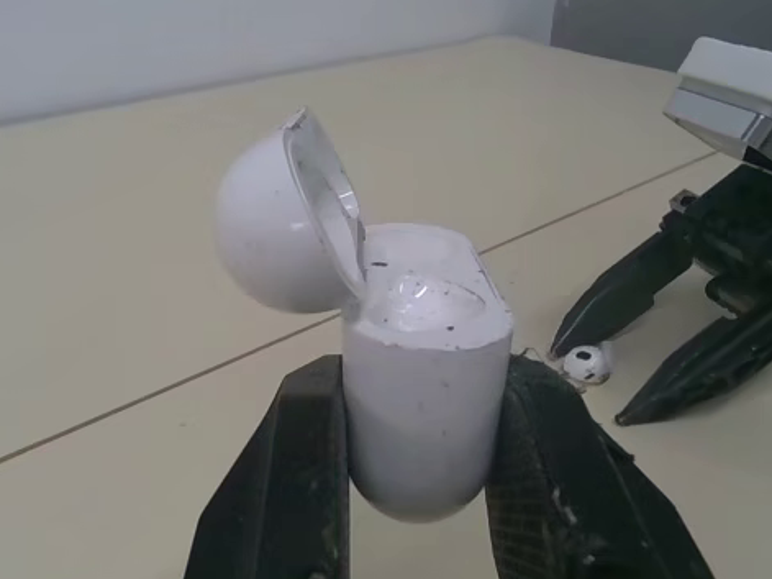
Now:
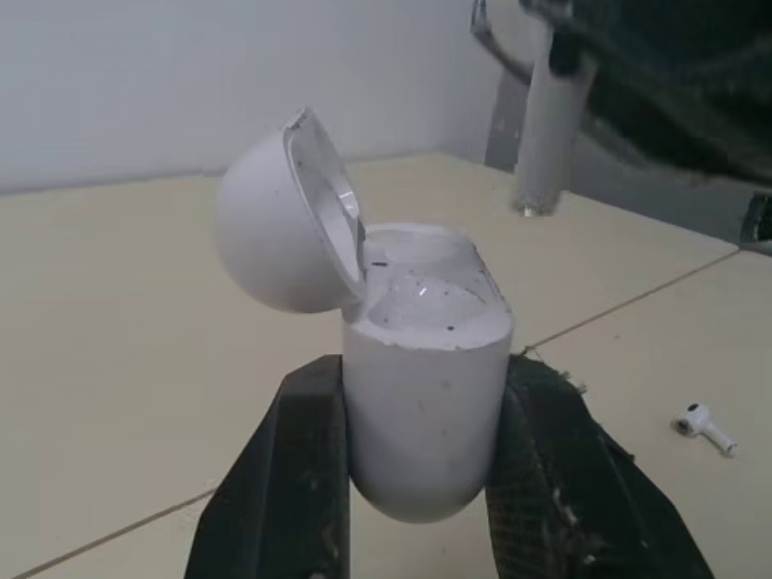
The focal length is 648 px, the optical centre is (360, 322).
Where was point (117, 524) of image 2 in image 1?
[257, 341]
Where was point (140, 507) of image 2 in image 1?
[272, 330]
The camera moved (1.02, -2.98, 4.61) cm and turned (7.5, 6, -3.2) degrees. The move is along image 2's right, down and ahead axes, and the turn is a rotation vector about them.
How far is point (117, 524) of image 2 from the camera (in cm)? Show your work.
Same point in image 1: (257, 341)
Lens distortion: small
Corrected for the turn = (257, 341) rotated by (-7.5, -6, 3.2) degrees = (181, 420)
Parallax in y = 420 - 524 = -104 px
Pixels from centre = 420 - 322 = 98 px
Depth = (focal length * move down - pixels from centre * move ahead) / parallax = (648 * (-2.98) - 98 * 4.61) / (-104) = (-1931.04 - 451.78) / (-104) = -2382.82 / (-104) = 22.9 cm
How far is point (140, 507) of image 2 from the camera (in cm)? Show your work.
Same point in image 1: (272, 330)
Lens distortion: small
Corrected for the turn = (272, 330) rotated by (-7.5, -6, 3.2) degrees = (198, 409)
Parallax in y = 409 - 507 = -98 px
Pixels from centre = 409 - 322 = 87 px
Depth = (focal length * move down - pixels from centre * move ahead) / parallax = (648 * (-2.98) - 87 * 4.61) / (-98) = (-1931.04 - 401.07) / (-98) = -2332.11 / (-98) = 23.8 cm
